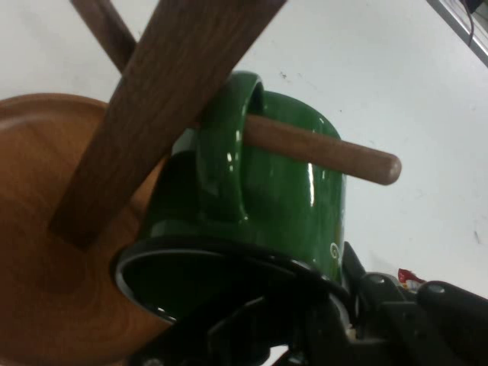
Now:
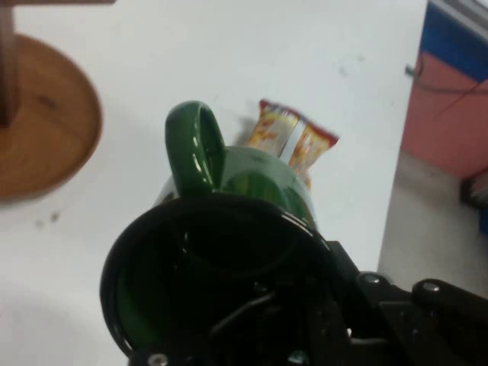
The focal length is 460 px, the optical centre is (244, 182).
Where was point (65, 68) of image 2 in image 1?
hidden
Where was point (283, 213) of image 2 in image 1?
moved
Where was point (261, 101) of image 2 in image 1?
[401, 272]
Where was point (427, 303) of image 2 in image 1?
on the gripper
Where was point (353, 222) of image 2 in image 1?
out of view
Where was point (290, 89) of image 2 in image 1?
[420, 252]
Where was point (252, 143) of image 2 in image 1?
hidden
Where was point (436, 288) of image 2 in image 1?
on the gripper
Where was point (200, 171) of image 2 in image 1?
moved
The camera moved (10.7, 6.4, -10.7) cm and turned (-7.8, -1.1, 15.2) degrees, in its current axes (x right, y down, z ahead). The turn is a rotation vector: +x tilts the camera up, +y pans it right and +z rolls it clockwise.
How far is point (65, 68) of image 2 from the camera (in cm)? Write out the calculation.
In image 1: hidden, so can't triangulate
Depth by eye: about 38.7 cm
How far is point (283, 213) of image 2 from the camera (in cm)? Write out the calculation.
In image 1: it moved, so can't triangulate
Depth by eye: about 14.3 cm
